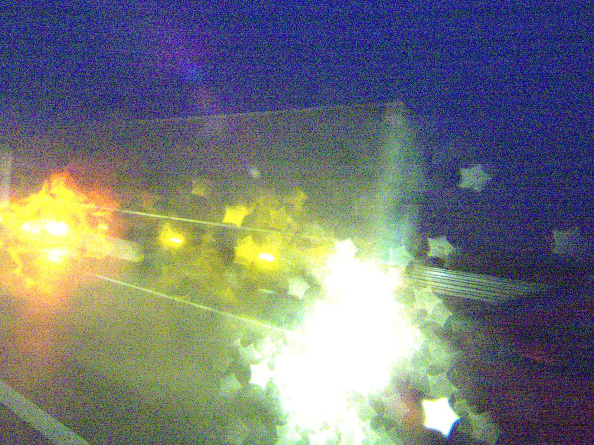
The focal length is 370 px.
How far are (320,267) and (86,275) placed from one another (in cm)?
523

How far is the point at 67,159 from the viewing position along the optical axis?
11.4 metres

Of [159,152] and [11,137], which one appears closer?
[159,152]

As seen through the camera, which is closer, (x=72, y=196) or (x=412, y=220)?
(x=412, y=220)

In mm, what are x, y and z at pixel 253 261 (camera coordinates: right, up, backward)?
(-960, -816, -7936)

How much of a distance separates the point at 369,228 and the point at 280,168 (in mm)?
2256

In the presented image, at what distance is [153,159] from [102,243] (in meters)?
2.85

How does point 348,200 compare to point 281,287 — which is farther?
point 281,287

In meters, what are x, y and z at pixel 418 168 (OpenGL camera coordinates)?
(2.04, 0.87, -6.29)

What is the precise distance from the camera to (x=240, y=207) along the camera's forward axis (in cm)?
792

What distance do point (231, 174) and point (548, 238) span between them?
6.16m

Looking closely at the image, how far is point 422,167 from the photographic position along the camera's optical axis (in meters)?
6.27

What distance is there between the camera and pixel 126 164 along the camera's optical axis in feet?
32.7

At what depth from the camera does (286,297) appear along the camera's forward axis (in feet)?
23.6

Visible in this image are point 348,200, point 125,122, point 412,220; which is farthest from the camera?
point 125,122

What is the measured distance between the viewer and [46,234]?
11816 millimetres

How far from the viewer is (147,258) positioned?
9189mm

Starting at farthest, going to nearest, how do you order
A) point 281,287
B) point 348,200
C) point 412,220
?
1. point 281,287
2. point 348,200
3. point 412,220

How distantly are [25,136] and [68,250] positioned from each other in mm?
5326

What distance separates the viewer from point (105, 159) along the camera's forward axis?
10.3 metres

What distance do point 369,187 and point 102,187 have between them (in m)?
7.80

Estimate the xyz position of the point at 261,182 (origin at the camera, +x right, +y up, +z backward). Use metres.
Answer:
(-0.76, 0.82, -7.73)

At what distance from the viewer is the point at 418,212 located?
20.5ft
